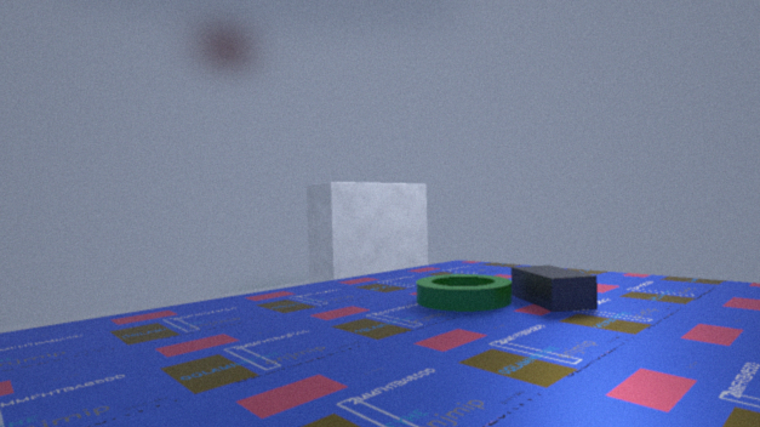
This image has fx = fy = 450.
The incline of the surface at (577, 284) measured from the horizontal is 89 degrees.
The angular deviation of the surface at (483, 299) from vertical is 0 degrees.
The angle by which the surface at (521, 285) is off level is 90 degrees.
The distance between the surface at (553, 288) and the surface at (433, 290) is 127 millimeters.
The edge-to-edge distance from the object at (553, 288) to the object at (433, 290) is 12 millimeters.
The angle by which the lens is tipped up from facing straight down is 89 degrees.
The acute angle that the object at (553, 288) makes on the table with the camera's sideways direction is 81 degrees.
